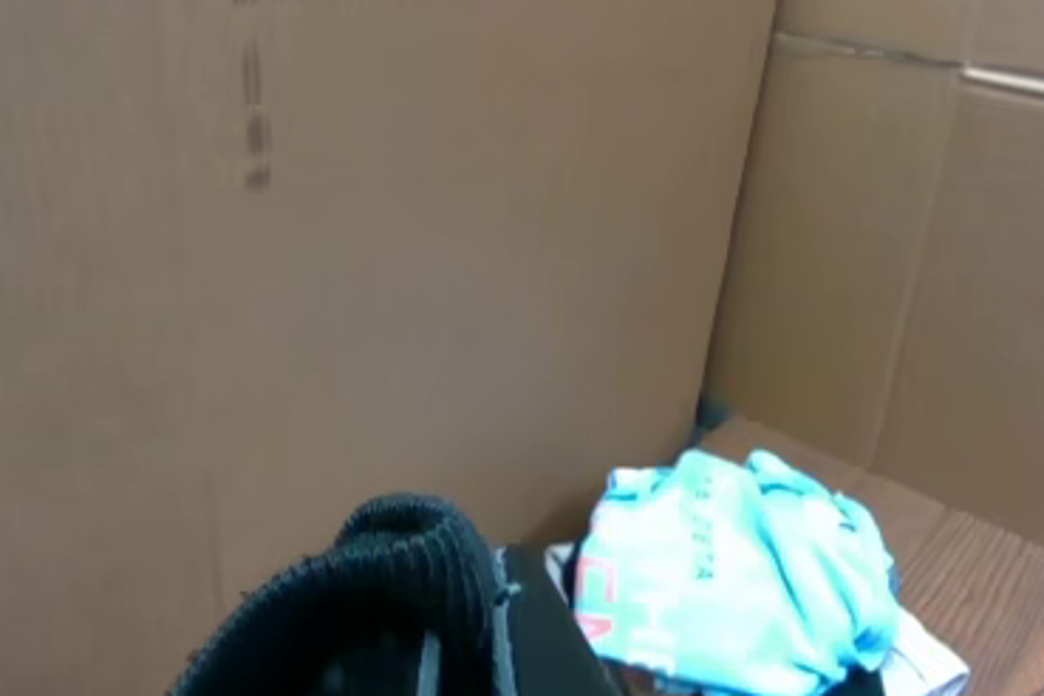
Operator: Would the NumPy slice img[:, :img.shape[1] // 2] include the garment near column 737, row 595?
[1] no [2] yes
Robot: [1]
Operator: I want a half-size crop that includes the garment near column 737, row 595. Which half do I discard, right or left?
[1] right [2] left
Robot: [2]
